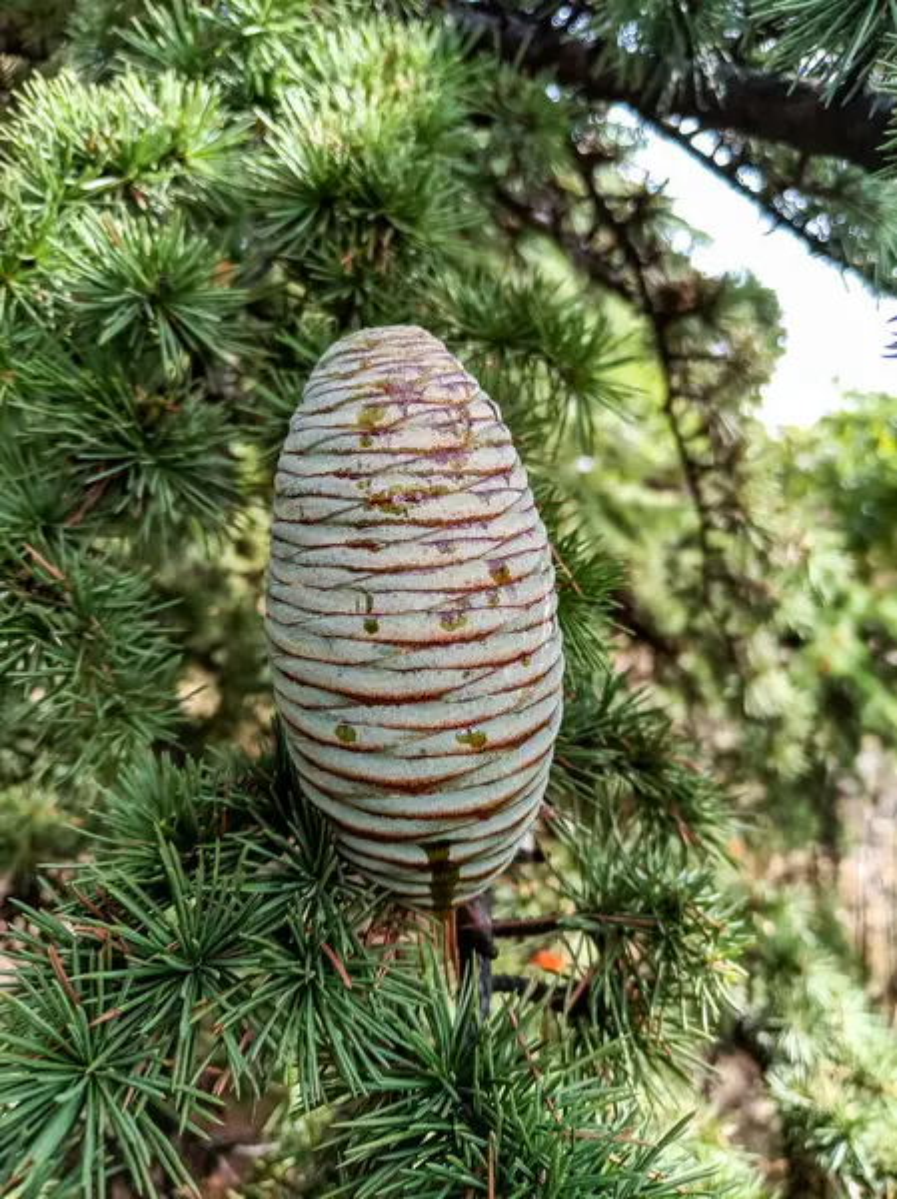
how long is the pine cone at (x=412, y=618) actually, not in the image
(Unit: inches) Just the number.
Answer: 3.6
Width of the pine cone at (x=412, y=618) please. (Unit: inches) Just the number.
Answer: 1.8
